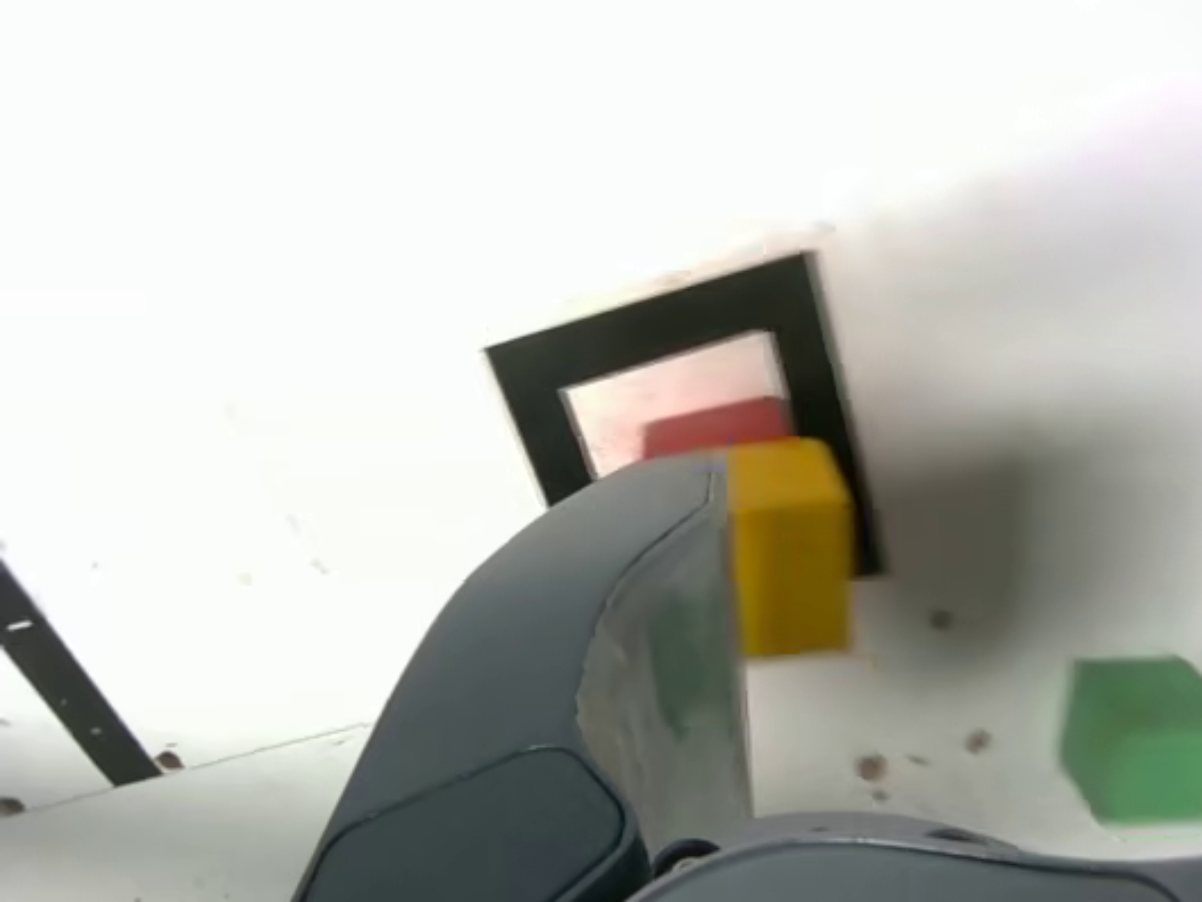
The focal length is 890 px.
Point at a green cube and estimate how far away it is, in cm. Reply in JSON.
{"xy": [1148, 739], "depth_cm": 27.2}
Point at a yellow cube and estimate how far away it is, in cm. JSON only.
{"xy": [785, 487], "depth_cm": 20.0}
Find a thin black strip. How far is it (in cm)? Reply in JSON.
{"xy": [32, 646], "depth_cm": 29.1}
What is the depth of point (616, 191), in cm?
23.7
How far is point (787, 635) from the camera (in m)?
0.20
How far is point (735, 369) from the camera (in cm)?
25.9
